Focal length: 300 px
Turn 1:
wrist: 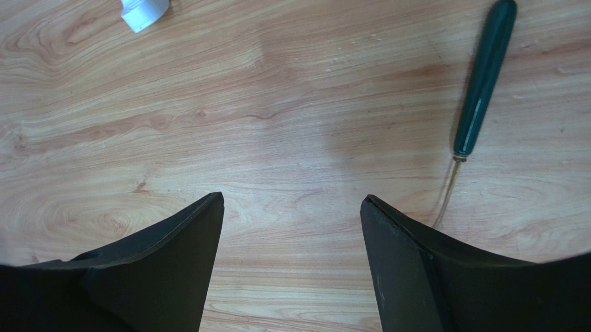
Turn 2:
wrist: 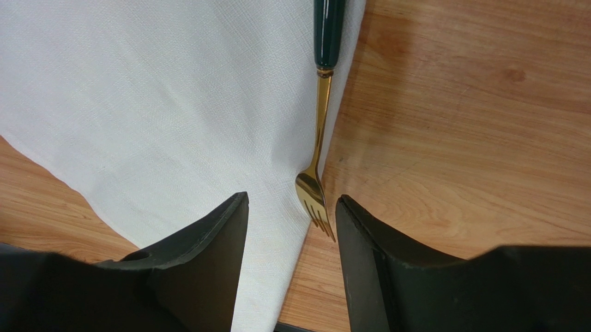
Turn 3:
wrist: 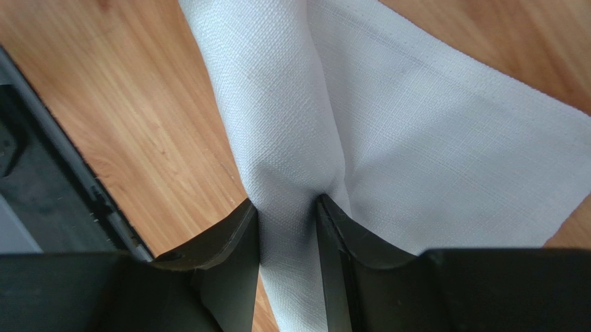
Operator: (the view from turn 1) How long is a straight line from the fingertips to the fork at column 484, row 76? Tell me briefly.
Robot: Looks like 12.2cm.
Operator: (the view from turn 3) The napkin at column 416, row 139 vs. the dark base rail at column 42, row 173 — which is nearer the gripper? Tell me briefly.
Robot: closer: the napkin
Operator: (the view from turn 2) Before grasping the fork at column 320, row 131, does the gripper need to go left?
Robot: No.
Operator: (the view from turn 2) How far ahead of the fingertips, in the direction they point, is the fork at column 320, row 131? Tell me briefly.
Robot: 3.0cm from the fingertips.
